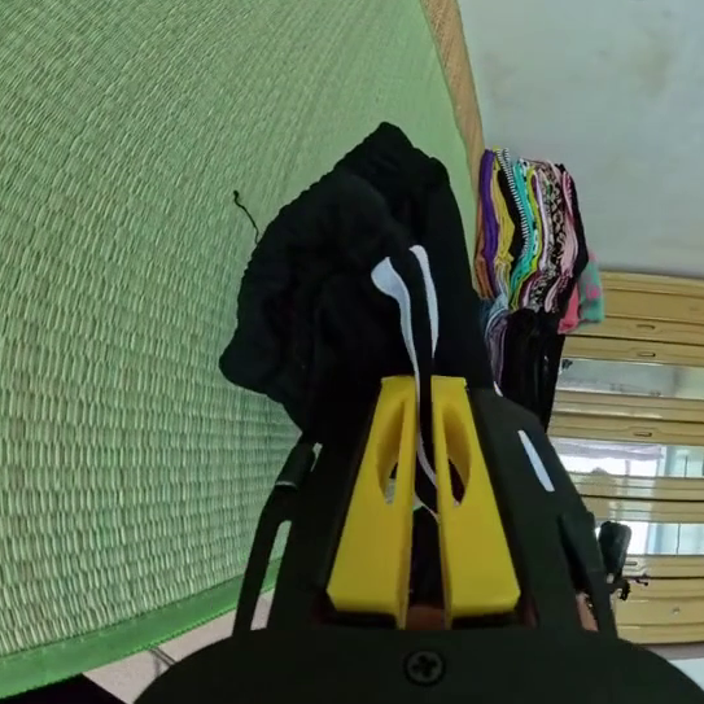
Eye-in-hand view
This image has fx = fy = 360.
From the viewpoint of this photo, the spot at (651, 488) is 1.4 meters away.
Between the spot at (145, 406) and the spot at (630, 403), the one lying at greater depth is the spot at (630, 403).
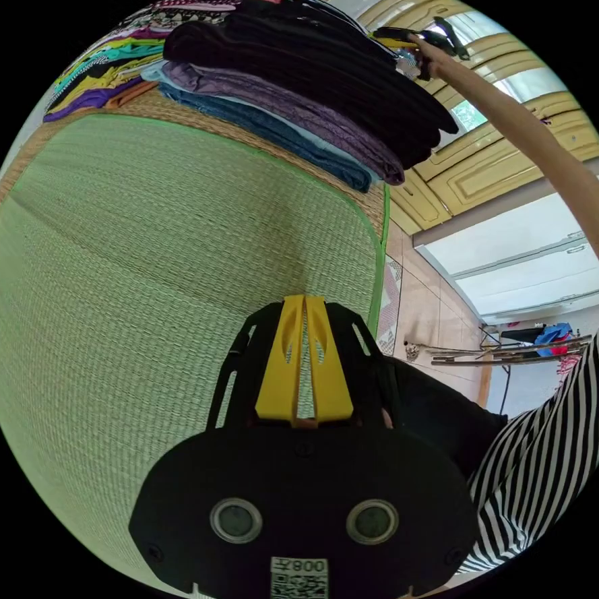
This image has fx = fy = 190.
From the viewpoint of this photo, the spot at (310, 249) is 0.3 meters away.
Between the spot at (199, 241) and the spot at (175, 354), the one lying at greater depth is the spot at (199, 241).
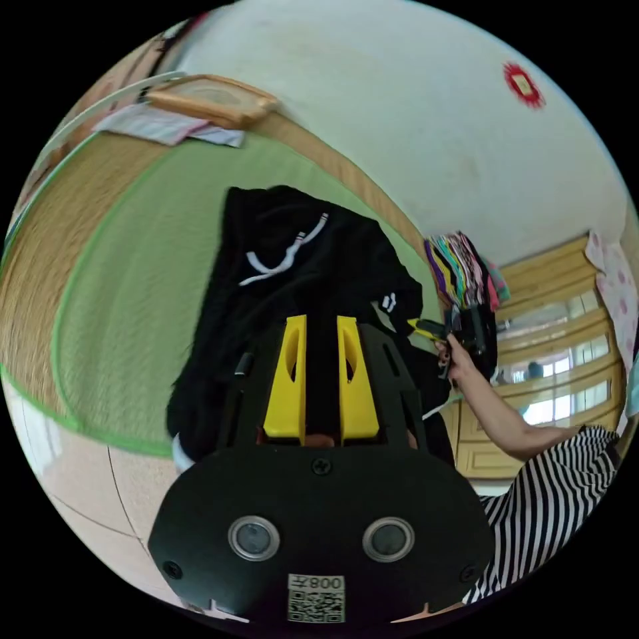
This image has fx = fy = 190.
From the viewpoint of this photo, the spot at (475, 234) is 1.0 meters away.
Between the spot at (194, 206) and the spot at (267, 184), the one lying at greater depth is the spot at (267, 184).
